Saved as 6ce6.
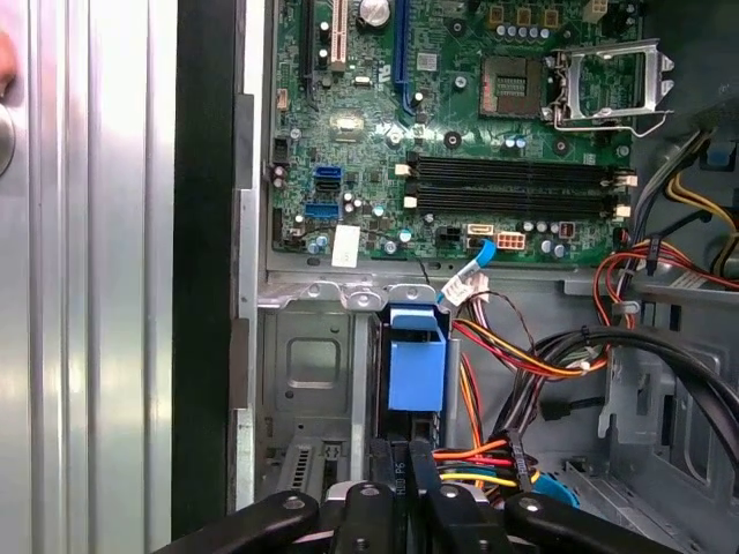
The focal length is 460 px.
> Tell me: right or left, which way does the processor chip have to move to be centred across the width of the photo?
left
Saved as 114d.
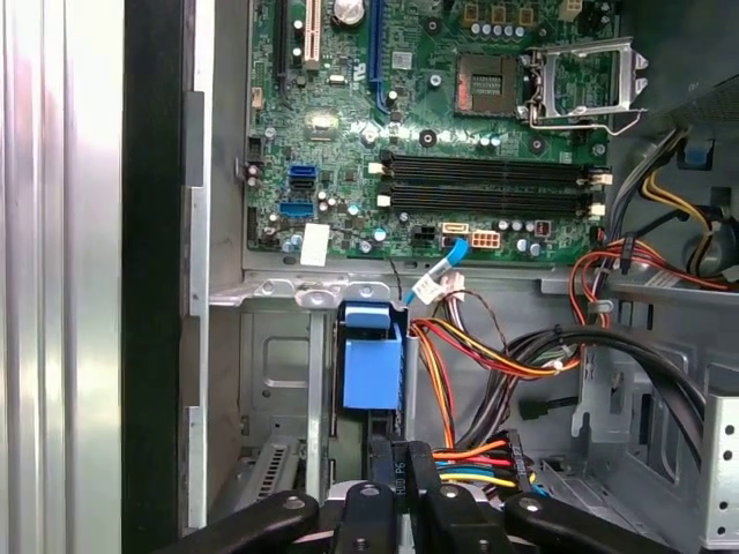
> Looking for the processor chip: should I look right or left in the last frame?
right
